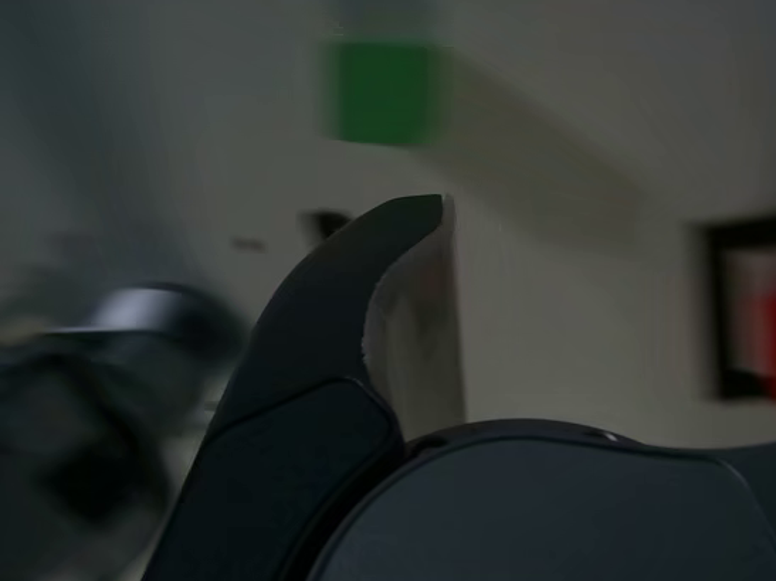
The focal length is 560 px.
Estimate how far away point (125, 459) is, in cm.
28.3
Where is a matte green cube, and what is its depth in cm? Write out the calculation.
Pixel: (383, 101)
Opposite edges: (383, 43), (383, 143)
Size in pixels = 143 − 43 = 100 px
True size ≈ 4.0 cm
Depth = focal length × true size / size in pixels = 560 × 4.0 / 100 = 22.4 cm
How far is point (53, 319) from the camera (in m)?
0.36
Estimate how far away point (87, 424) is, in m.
0.27
